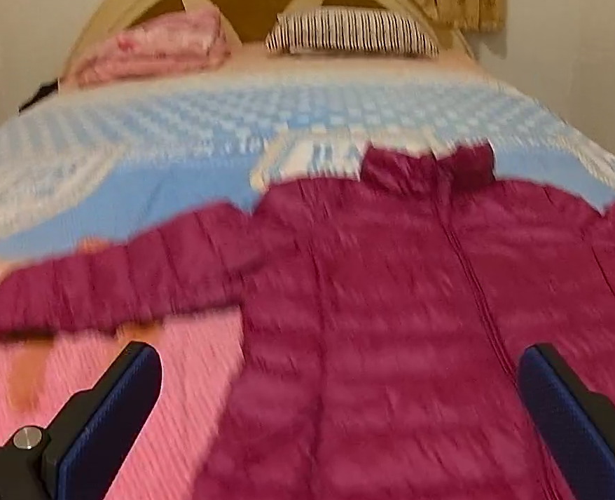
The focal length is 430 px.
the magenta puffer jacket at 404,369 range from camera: 29.9 centimeters
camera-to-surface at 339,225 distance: 46.9 centimeters
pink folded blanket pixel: 159,54
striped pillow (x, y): 351,33
